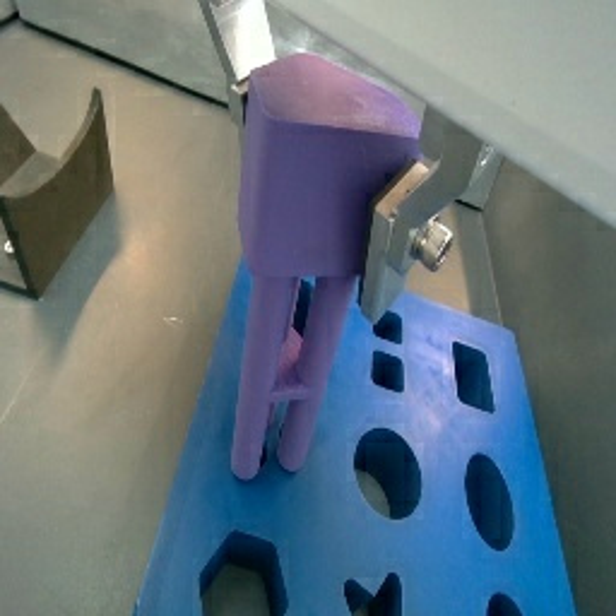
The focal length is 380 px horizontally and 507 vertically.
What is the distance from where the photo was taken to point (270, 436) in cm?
22.2

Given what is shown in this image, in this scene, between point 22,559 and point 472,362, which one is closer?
point 22,559

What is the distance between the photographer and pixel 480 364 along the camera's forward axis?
29.6cm

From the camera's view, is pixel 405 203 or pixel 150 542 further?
pixel 150 542

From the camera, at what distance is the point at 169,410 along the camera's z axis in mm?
268

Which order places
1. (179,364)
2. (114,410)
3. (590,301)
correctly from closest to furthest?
1. (114,410)
2. (179,364)
3. (590,301)

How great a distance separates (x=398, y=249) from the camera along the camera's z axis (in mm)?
118

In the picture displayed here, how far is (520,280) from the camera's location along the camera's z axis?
1.279 ft

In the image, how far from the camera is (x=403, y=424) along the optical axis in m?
0.24

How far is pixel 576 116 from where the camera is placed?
0.200 ft

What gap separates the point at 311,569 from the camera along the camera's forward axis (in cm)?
19.0

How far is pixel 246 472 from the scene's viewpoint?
0.20 m

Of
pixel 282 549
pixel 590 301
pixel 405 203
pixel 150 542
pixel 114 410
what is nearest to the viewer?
pixel 405 203

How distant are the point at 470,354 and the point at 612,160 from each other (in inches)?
10.11

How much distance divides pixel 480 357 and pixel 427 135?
0.23m

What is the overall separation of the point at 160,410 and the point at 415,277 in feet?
0.89

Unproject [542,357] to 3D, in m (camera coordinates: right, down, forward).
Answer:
(0.218, 0.033, 0.336)

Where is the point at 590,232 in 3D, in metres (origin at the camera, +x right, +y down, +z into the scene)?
(0.256, -0.050, 0.328)

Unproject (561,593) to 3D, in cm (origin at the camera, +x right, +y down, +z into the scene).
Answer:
(14.9, 12.2, 21.3)

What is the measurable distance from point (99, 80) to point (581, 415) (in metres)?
0.56

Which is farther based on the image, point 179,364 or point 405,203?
point 179,364

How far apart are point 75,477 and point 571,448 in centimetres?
35.4

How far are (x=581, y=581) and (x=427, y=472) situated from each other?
0.424 feet
